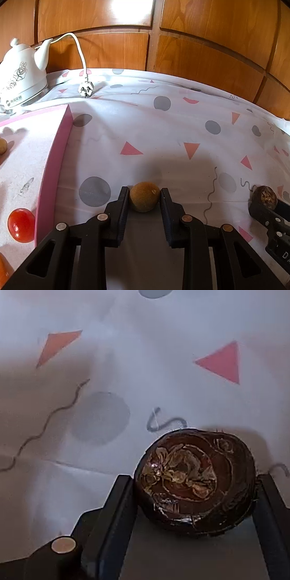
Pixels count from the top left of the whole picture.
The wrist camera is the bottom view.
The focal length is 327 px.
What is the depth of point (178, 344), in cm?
17.9
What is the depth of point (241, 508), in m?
0.104
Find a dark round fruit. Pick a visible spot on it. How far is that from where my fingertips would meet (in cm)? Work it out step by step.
Where the fingertips would meet: pixel (196, 485), depth ≈ 12.9 cm
Dark round fruit: pixel (195, 483), depth ≈ 10.6 cm
Ahead = object depth - fingertip depth = 10.6 - 12.9 = -2.3 cm
Right of the fingertips ≈ 0.0 cm
Down from the fingertips ≈ -0.7 cm
Distance = √(ahead² + right² + down²) = √((-2.3)² + 0.0² + (-0.7)²) = 2.4 cm
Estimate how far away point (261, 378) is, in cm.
15.9
